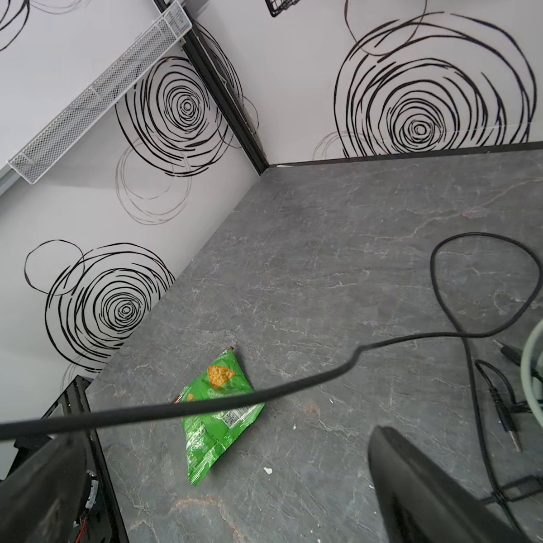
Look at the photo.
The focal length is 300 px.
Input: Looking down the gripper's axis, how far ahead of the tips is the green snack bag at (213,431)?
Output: 19.3cm ahead.
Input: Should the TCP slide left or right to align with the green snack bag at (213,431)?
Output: Going by the photo, left.
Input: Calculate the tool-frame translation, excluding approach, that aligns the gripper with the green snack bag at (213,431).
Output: Move 1.3cm left and 25.2cm down.
